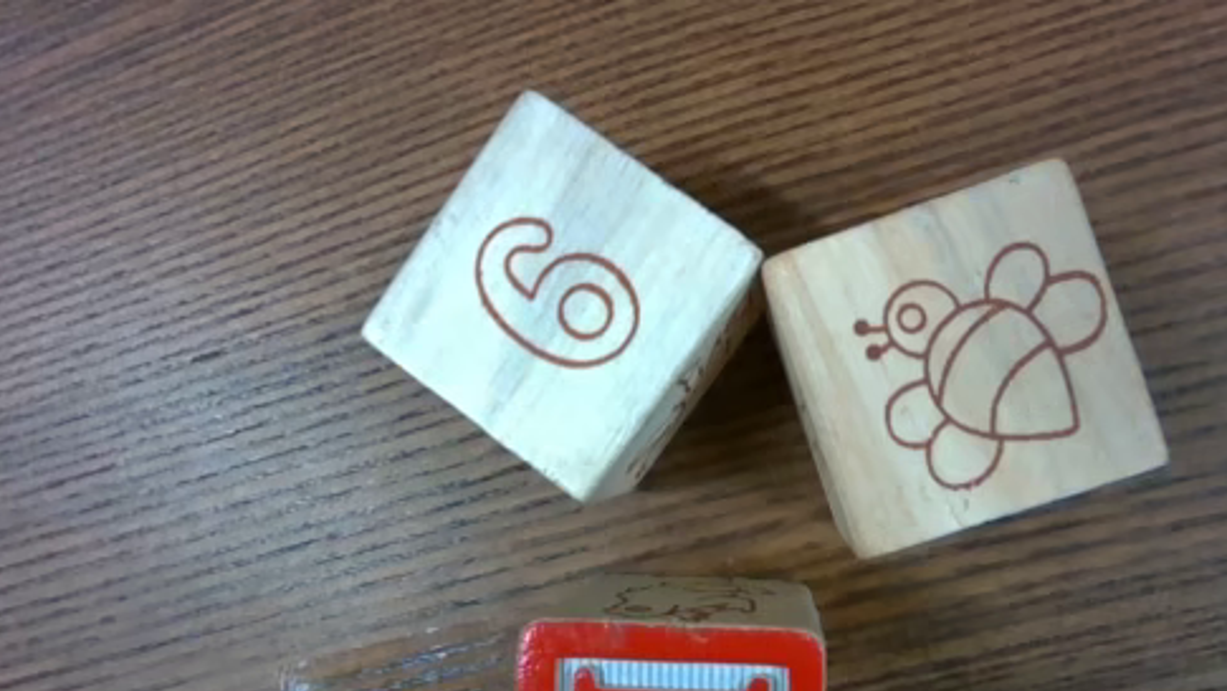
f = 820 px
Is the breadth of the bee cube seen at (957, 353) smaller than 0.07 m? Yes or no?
Yes.

